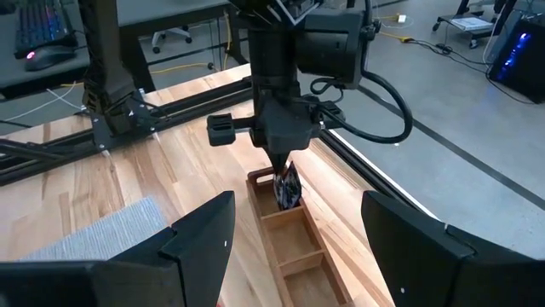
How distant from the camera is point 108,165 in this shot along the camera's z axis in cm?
56.7

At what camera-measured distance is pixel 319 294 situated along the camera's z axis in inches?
14.66

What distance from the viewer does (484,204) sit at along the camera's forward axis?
147.8 cm

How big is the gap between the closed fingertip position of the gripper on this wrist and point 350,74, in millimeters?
210

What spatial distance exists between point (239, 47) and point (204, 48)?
1.274 feet

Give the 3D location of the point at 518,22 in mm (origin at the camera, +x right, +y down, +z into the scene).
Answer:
(2017, -1083, 2274)

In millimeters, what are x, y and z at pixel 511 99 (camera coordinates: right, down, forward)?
(1940, -441, 2244)

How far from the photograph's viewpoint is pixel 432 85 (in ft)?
8.02

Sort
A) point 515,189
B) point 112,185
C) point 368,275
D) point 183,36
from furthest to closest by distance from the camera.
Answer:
1. point 183,36
2. point 515,189
3. point 112,185
4. point 368,275

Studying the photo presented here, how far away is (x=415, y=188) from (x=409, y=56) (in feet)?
6.17

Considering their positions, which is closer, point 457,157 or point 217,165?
point 217,165

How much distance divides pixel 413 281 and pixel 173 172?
20.96 inches

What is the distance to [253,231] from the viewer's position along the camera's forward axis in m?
0.45

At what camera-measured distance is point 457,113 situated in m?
2.12

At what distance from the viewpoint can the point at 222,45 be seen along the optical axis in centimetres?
289.0

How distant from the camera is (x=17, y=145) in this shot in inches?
19.88

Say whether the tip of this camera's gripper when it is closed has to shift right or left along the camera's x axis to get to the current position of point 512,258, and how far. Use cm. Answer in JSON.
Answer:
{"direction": "right", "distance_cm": 3.8}

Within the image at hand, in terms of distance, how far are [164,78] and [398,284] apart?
282.3 cm

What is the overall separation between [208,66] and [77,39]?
1.97 meters

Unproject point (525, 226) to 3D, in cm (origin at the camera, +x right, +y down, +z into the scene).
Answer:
(125.7, 36.8, 137.1)

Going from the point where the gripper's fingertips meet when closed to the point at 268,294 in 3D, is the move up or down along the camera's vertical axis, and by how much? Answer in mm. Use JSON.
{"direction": "down", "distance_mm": 177}

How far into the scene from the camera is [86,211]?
0.48 metres

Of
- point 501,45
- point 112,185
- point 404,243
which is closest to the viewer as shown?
point 404,243

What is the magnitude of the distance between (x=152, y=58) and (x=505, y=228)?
124.54 inches

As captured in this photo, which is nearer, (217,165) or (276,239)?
(276,239)

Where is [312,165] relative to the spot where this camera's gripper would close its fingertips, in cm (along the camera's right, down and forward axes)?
(6.3, 0.6, 44.8)

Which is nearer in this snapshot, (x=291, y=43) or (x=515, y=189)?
(x=291, y=43)
